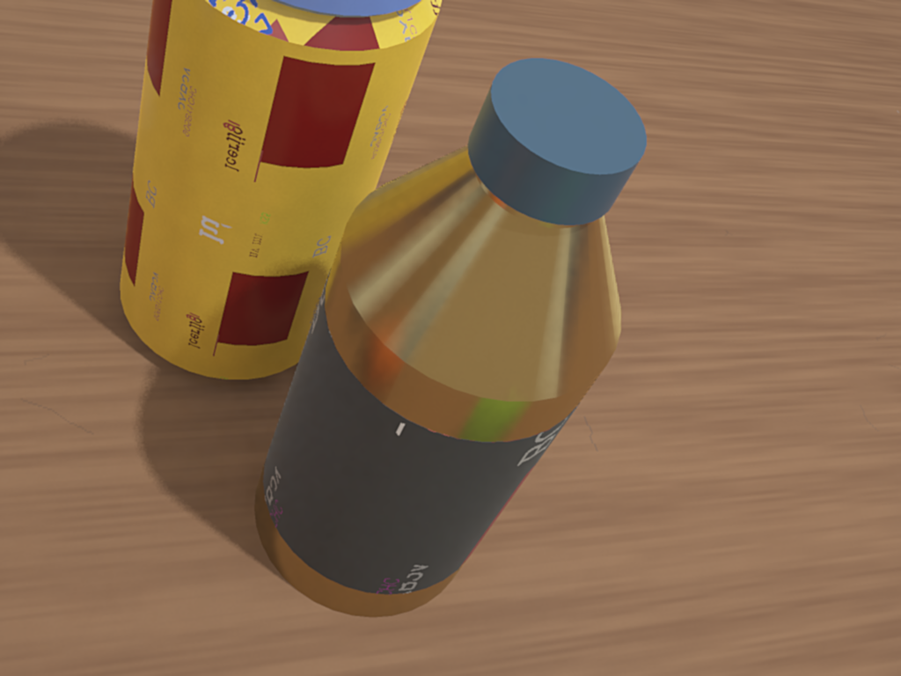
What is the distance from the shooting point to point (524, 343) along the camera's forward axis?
20.3cm

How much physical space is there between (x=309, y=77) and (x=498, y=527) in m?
0.149

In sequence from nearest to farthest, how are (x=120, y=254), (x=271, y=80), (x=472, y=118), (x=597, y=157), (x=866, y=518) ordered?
(x=597, y=157) → (x=271, y=80) → (x=120, y=254) → (x=866, y=518) → (x=472, y=118)

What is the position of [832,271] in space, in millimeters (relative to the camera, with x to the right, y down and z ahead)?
(158, -27, 439)

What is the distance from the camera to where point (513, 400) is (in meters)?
0.207

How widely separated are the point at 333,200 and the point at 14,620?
127mm

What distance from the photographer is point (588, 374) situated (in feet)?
0.705

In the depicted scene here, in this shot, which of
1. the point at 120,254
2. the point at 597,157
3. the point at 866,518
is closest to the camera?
the point at 597,157

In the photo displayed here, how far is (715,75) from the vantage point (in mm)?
503

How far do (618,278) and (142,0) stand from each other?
0.690 feet

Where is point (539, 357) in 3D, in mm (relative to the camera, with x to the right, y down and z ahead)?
(17, 4, 205)

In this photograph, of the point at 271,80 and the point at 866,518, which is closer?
the point at 271,80

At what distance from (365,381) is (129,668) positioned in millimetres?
102

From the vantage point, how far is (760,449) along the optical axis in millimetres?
366

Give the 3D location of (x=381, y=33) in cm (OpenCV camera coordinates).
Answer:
(-1.5, -6.4, 22.5)

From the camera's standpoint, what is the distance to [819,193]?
0.470 m

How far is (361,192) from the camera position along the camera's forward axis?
0.880 ft

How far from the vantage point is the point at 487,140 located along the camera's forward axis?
0.617ft

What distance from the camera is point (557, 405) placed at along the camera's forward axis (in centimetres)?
21.5

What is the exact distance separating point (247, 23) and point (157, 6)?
31mm

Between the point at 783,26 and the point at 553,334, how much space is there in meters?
0.412

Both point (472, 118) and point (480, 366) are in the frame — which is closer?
point (480, 366)
